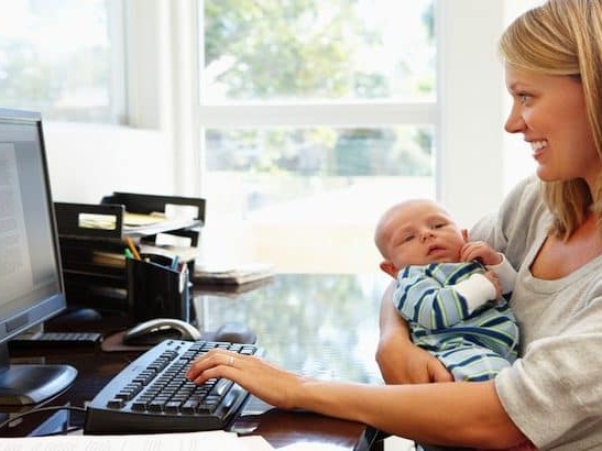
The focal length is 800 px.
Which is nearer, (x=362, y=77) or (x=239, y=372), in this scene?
(x=239, y=372)

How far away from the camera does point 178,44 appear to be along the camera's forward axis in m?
3.30

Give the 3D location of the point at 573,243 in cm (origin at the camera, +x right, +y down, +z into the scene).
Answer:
(45, 3, 133)

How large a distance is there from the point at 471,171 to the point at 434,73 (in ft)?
1.53

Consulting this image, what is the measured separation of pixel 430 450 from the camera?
1291mm

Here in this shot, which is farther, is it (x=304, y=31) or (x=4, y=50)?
(x=304, y=31)

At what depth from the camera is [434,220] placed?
5.36 feet

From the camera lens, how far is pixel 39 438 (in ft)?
3.34

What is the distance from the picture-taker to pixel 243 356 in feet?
3.97

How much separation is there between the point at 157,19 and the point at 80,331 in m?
1.74

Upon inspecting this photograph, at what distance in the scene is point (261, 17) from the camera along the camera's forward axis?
132 inches

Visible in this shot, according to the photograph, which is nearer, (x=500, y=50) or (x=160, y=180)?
(x=500, y=50)

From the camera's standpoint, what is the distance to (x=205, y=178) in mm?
3460

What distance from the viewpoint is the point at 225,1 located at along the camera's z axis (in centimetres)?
340

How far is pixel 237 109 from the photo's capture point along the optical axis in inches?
133

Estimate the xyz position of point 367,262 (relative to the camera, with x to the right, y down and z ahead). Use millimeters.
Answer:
(279, 156, 3385)

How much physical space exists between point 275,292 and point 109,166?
0.71 metres

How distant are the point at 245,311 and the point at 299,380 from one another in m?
0.86

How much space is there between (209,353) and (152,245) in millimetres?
985

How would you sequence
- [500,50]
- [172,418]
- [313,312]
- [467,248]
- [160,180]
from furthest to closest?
[160,180] > [313,312] > [467,248] > [500,50] > [172,418]

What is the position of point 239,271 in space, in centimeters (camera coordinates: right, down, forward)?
(-19, 14, 245)

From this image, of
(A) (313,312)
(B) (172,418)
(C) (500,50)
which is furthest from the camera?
(A) (313,312)

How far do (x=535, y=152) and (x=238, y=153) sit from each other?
7.43ft
